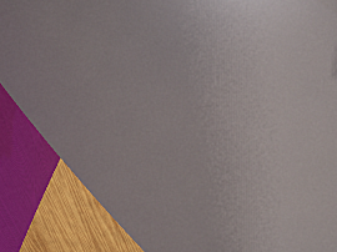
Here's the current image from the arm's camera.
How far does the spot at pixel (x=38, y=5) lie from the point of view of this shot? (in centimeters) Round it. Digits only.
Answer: 20
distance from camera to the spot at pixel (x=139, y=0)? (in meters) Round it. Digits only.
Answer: 0.20
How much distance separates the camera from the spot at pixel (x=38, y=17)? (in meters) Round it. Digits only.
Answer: 0.21
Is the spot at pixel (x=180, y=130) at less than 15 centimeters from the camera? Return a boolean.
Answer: false
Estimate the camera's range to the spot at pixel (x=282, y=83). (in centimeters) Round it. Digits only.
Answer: 22
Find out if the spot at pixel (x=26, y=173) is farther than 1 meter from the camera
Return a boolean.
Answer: false
